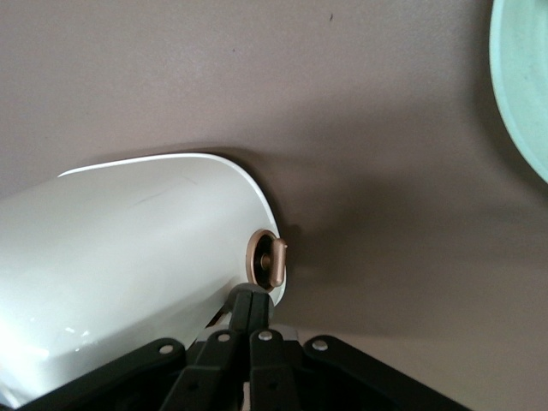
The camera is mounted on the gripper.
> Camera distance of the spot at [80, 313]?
about 11.4 centimeters
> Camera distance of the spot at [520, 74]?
about 14.2 centimeters
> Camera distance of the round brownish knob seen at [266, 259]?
about 19.6 centimeters
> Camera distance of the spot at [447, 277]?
about 20.3 centimeters
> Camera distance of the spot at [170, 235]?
about 14.9 centimeters
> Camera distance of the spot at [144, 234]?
about 14.4 centimeters
